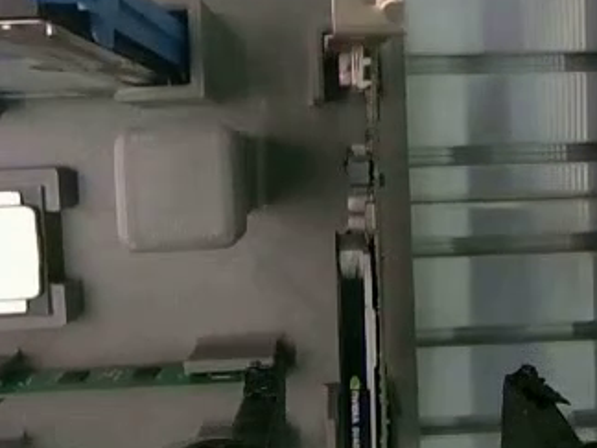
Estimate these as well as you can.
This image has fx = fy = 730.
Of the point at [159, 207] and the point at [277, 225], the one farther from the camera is the point at [277, 225].
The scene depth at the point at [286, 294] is 315mm.
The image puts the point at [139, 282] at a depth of 317mm.
